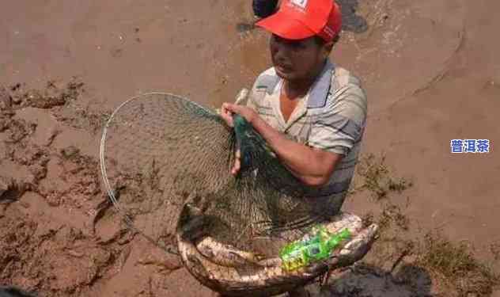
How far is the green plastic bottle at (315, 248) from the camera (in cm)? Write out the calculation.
Edge pixels: (281, 266), (348, 228)
Real size: about 31.5 cm
Size in pixels = sqrt((348 - 281)^2 + (266 - 228)^2) = 77 px
Focal length: about 600 px
Depth = focal length * real size / size in pixels = 600 * 31.5 / 77 = 245.5 cm
